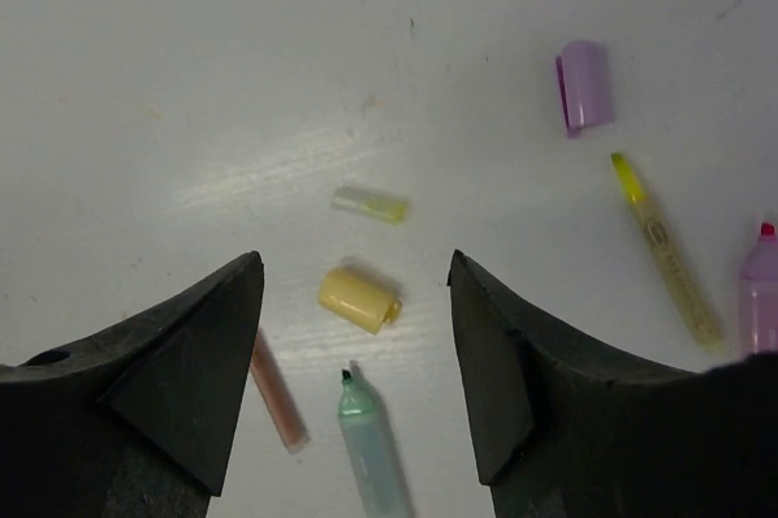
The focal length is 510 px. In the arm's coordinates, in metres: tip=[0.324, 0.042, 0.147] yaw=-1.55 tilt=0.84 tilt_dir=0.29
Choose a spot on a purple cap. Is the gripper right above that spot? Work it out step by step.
Purple cap: at (583, 59)
Spot straight below the gripper: (437, 218)
Error right in the image ≈ 0.072 m
Error up in the image ≈ 0.079 m
Image right, in the arm's axes = (cos(yaw), sin(yaw)) = (cos(-1.55), sin(-1.55)) = (0.021, -1.000)
Image up, in the arm's axes = (-sin(yaw), cos(yaw)) = (1.000, 0.021)
Move = error right × image right + error up × image up = 0.072 × (0.021, -1.000) + 0.079 × (1.000, 0.021) = (0.081, -0.070) m
New position = tip + move = (0.324, 0.042) + (0.081, -0.070) = (0.405, -0.028) m
Length of the move = √(0.081² + (-0.070)²) = 0.107 m
Lined up (within 0.02 m)? 0.107 ≥ 0.02, so no
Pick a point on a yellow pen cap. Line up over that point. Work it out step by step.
Yellow pen cap: at (351, 297)
Spot straight below the gripper: (437, 218)
Error right in the image ≈ -0.043 m
Error up in the image ≈ -0.043 m
Image right, in the arm's axes = (cos(yaw), sin(yaw)) = (cos(-1.55), sin(-1.55)) = (0.021, -1.000)
Image up, in the arm's axes = (-sin(yaw), cos(yaw)) = (1.000, 0.021)
Move = error right × image right + error up × image up = -0.043 × (0.021, -1.000) + (-0.043) × (1.000, 0.021) = (-0.044, 0.042) m
New position = tip + move = (0.324, 0.042) + (-0.044, 0.042) = (0.280, 0.084) m
Length of the move = √((-0.044)² + 0.042²) = 0.061 m
Already lined up (within 0.02 m)? 0.061 ≥ 0.02, so no
